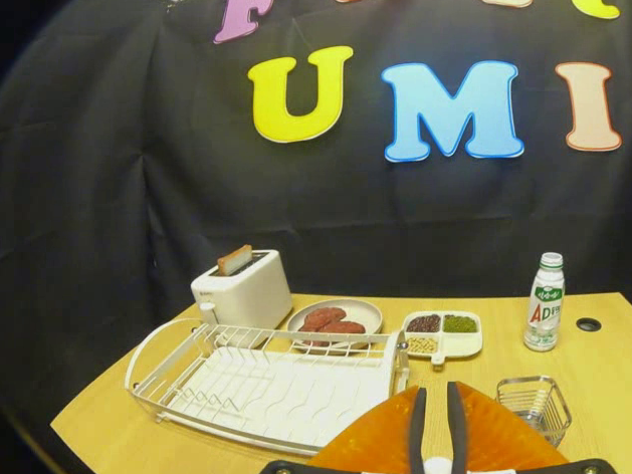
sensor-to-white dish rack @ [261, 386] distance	50.2 cm.
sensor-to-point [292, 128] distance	86.3 cm.
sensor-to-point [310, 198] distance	89.3 cm.
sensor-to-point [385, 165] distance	80.1 cm.
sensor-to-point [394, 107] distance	75.7 cm.
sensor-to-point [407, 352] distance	51.8 cm.
